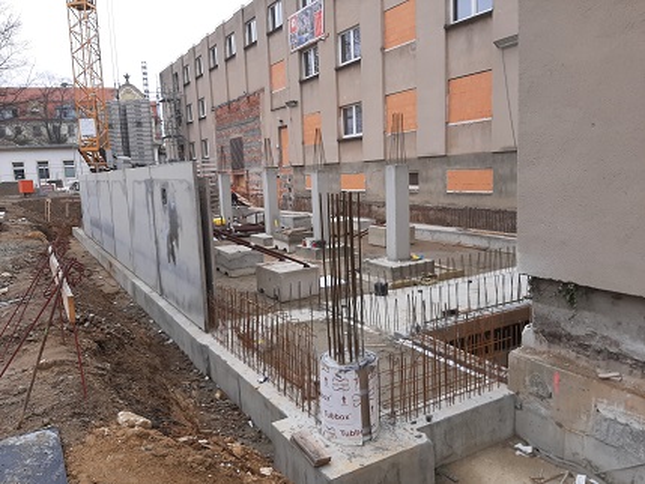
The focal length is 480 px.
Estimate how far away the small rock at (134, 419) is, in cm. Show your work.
Edge pixels: (116, 417), (152, 422)
True size ≈ 25.0 cm
Apparent size = sqrt((152 - 116)^2 + (422 - 417)^2) = 36 px
Depth = focal length * true size / apparent size = 480 * 25.0 / 36 = 333.3 cm
